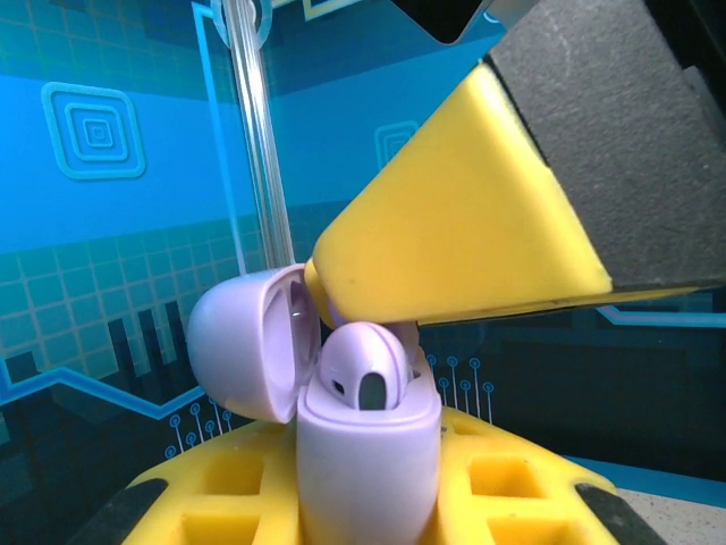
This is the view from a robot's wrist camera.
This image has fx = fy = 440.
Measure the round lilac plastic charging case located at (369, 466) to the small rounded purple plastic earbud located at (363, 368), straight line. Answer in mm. Close to 12 mm.
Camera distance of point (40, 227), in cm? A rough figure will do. Maybe 50 cm.
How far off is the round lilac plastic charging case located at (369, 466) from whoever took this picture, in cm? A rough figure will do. It's about 5 cm away.
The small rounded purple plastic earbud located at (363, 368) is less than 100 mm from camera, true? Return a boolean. True
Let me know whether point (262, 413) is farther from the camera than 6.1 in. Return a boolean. False
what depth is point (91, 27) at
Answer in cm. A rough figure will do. 56 cm from the camera.
